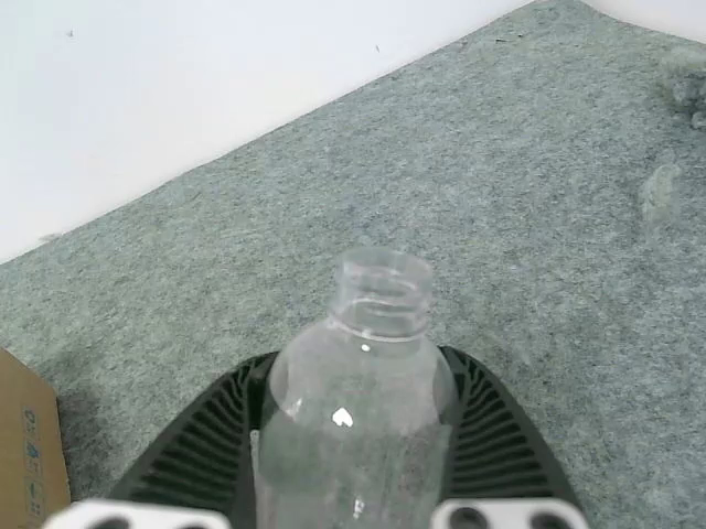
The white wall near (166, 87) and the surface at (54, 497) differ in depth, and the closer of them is the surface at (54, 497).
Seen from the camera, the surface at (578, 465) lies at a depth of 18 cm.
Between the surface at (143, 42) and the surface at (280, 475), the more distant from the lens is the surface at (143, 42).
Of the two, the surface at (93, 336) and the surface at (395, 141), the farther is the surface at (395, 141).
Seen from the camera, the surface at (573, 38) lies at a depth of 36 cm.
